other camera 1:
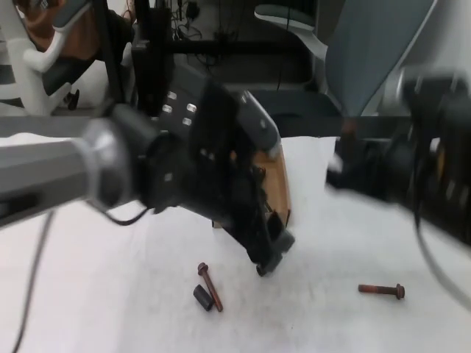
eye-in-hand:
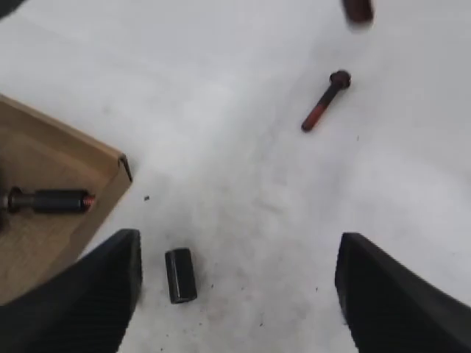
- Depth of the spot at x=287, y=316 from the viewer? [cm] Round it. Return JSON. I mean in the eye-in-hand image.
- {"estimate_cm": 24}
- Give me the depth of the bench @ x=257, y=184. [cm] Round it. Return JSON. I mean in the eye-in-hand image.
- {"estimate_cm": 29}
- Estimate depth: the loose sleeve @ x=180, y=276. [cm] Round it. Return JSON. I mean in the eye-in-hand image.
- {"estimate_cm": 23}
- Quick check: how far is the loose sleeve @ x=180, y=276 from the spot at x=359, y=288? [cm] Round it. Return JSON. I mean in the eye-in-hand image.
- {"estimate_cm": 15}
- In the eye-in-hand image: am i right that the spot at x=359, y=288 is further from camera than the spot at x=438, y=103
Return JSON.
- {"estimate": false}
